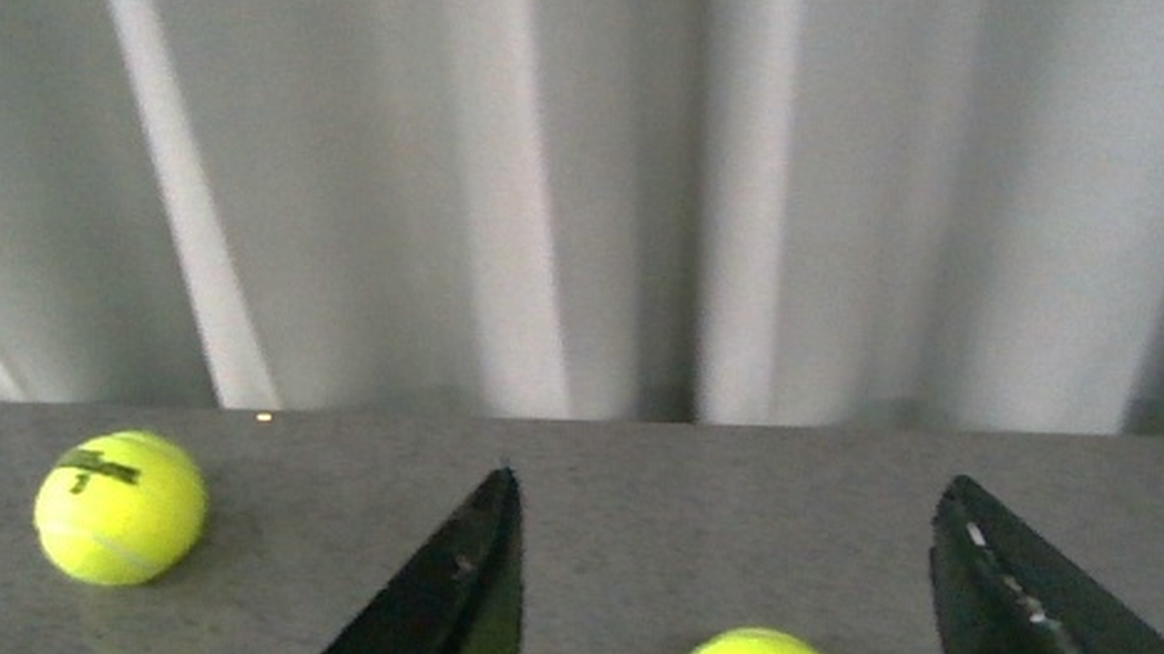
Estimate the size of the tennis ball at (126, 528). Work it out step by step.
Actual size ~ 6.9 cm
Endpoints: (97, 437), (144, 581)
Apparent size = sqrt((144 - 97)**2 + (581 - 437)**2) = 151 px
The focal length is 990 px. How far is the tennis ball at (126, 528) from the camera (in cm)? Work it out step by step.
Distance = focal length * actual size / apparent size = 990 * 6.9 / 151 = 45.2 cm
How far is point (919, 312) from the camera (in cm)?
55.7
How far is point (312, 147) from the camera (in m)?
0.501
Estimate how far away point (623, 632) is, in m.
0.440
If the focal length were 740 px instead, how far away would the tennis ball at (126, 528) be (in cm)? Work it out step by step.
Distance = focal length * actual size / apparent size = 740 * 6.9 / 151 = 33.8 cm
